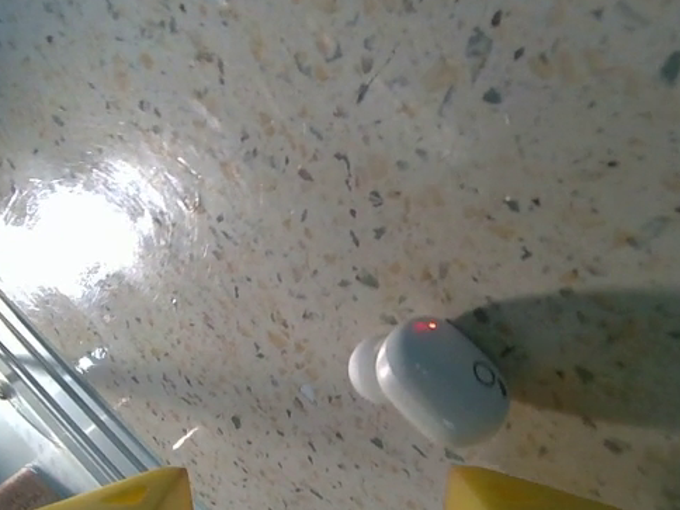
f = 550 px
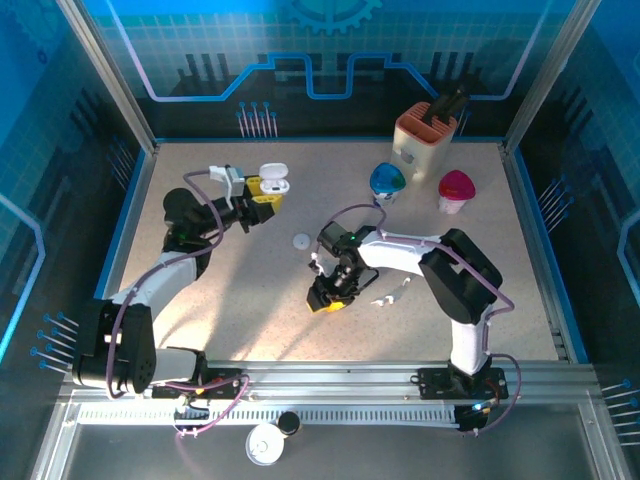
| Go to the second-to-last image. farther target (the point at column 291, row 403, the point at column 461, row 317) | point at column 291, row 403 |
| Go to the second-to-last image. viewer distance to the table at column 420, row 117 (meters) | 0.077 |
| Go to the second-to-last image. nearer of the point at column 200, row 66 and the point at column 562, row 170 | point at column 562, row 170 |
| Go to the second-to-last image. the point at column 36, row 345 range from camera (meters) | 0.221 |
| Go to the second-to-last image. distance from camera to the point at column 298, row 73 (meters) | 0.086 |
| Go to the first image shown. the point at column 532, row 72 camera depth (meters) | 0.067 |
